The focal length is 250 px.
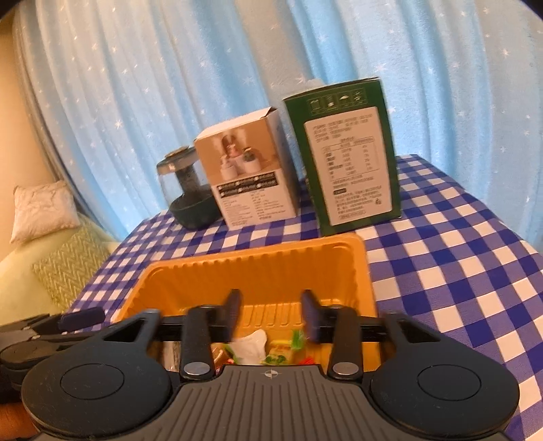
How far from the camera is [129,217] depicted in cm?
116.2

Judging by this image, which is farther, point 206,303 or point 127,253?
point 127,253

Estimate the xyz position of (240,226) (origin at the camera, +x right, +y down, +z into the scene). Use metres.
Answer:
(-0.057, -0.016, 0.479)

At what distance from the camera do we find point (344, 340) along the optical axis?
7.0 cm

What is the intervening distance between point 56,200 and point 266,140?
4.331 ft

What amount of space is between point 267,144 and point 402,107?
0.37m

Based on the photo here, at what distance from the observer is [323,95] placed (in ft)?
0.86

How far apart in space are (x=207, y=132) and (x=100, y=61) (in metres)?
0.76

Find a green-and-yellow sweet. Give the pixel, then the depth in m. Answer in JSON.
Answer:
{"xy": [288, 345], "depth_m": 0.235}

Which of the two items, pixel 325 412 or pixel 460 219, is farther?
pixel 460 219

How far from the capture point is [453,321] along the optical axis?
0.625 ft

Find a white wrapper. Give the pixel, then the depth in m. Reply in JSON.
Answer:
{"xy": [251, 344], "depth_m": 0.234}

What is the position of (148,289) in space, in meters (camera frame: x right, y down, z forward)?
(-0.159, 0.070, 0.297)

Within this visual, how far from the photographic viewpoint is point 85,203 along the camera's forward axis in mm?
1178

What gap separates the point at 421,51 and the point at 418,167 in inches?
12.71

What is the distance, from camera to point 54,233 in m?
0.96

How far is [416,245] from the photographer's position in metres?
0.29

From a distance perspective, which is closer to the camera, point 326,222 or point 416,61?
point 326,222

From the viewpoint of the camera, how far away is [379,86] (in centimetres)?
25.1
